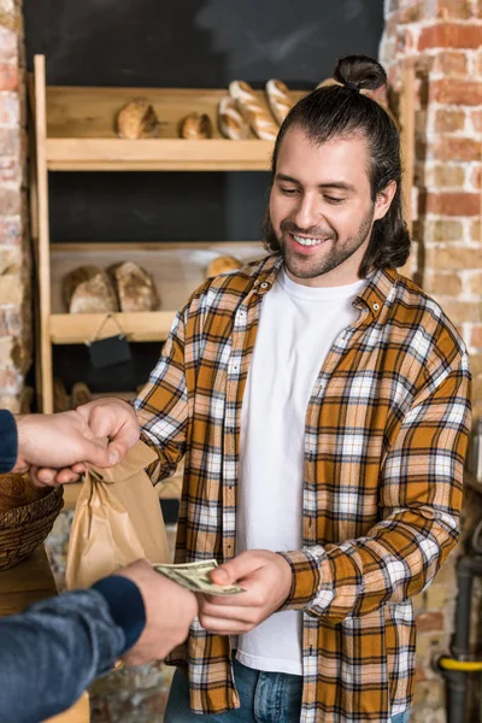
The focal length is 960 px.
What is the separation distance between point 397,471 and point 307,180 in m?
0.52

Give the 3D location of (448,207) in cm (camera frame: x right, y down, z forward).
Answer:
(63, -47, 289)

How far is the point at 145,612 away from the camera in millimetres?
1122

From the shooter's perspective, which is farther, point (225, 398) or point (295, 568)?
point (225, 398)

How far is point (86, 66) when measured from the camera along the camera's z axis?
9.74 ft

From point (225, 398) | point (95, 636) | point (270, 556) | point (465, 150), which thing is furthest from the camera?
point (465, 150)

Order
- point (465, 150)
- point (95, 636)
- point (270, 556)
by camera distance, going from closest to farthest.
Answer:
1. point (95, 636)
2. point (270, 556)
3. point (465, 150)

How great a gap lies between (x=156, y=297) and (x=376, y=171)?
4.19 feet

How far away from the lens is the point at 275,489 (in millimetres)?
1674

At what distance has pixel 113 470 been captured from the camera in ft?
4.98

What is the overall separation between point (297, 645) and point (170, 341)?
0.61 m

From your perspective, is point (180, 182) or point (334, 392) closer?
point (334, 392)

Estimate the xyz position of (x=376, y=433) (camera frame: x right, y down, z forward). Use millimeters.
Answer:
(227, 120, 1598)

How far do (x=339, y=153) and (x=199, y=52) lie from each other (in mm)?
1577

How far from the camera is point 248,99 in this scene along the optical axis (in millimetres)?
2922

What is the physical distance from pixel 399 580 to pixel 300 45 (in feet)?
7.02

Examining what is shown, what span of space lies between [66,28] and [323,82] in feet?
2.66

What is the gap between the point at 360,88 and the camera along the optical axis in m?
1.77

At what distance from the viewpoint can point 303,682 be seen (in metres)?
1.63

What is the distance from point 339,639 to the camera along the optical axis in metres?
1.63

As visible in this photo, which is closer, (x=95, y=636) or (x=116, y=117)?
(x=95, y=636)

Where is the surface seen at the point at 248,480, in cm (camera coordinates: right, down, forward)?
(1, 21, 169)

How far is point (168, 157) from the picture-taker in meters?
2.69
